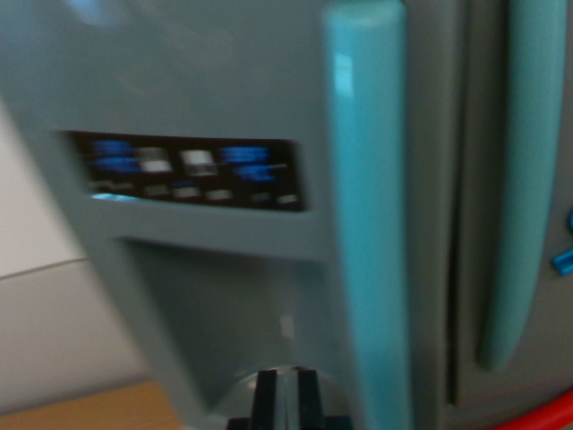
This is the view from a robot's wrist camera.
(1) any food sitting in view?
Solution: No, none visible.
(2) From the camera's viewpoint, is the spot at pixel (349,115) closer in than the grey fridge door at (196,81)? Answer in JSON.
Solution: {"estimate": true}
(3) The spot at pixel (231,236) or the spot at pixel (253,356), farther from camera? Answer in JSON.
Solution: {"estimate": "spot at pixel (253,356)"}
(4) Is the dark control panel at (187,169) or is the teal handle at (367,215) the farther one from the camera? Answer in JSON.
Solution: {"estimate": "dark control panel"}
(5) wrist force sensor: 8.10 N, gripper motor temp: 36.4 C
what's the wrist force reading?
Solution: The wrist force sensor reads 8.10 N.
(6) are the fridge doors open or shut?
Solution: They look shut.
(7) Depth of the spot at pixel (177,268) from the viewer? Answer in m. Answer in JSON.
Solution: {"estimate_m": 0.248}
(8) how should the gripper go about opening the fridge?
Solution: Grip one of the long vertical handles firmly and pull slowly, letting the wrist follow the door's swing.
